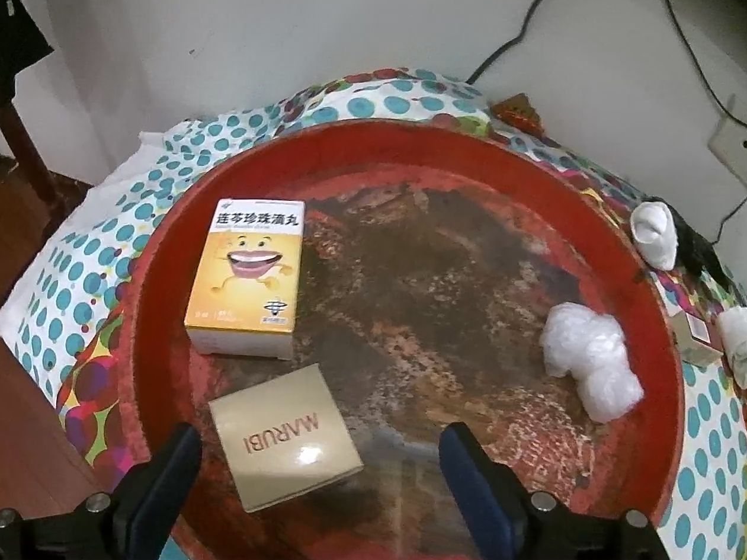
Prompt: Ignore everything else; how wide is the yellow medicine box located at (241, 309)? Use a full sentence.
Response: In reality, the yellow medicine box located at (241, 309) is 5.1 centimetres wide.

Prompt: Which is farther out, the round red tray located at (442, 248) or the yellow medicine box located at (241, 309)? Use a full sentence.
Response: Comparing how far the round red tray located at (442, 248) and the yellow medicine box located at (241, 309) are from the camera, the farther is the round red tray.

